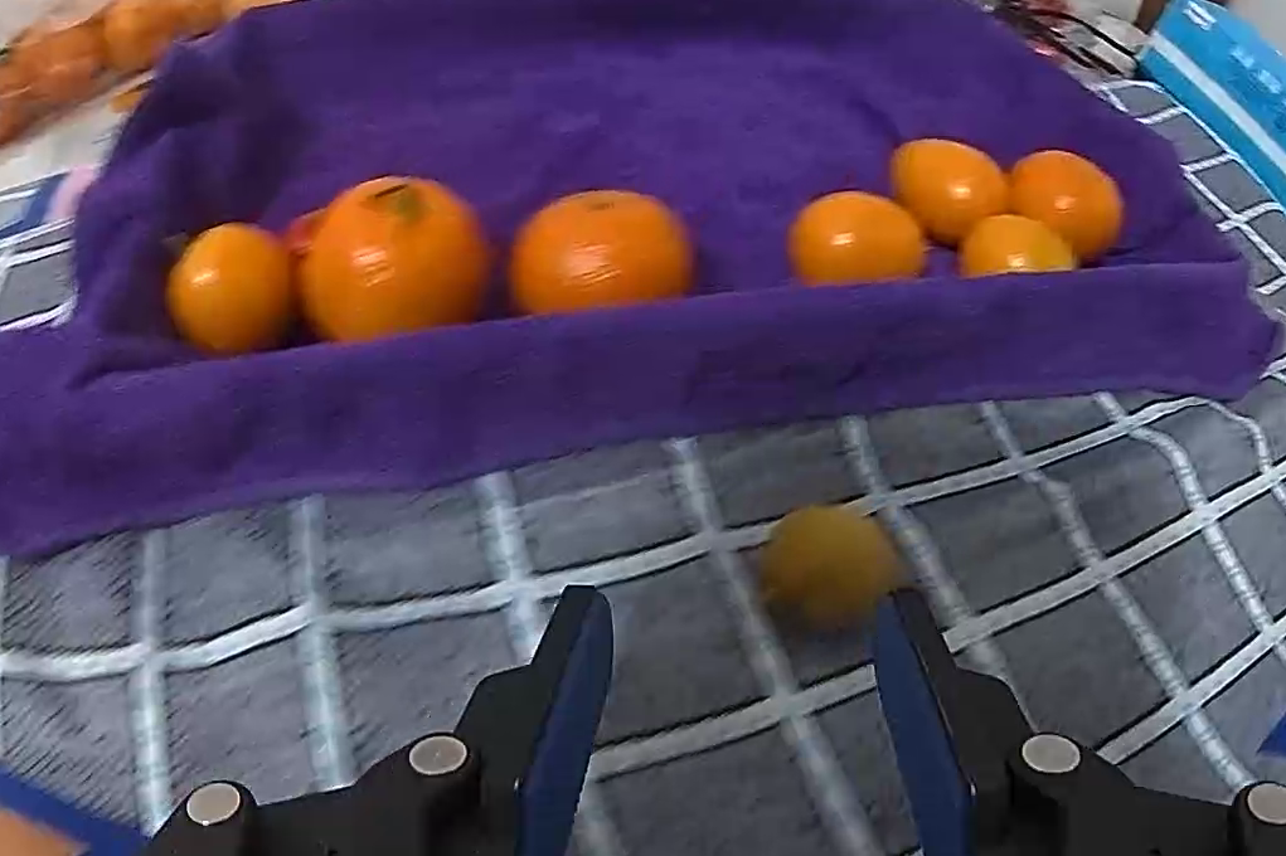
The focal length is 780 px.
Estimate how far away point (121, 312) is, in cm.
13.0
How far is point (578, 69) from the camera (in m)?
0.279
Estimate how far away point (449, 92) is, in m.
0.255
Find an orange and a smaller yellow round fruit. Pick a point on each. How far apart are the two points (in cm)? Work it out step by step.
Orange: at (591, 249), depth ≈ 16.7 cm
Smaller yellow round fruit: at (1004, 243), depth ≈ 20.1 cm
Difference in the image plane ≈ 10.6 cm
Depth difference = 20.1 - 16.7 = 3.4 cm
Total distance = √(difference in the image plane² + depth difference²) = √(10.6² + 3.4²) = 11.1 cm
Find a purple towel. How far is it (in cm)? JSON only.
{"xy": [731, 96], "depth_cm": 28.2}
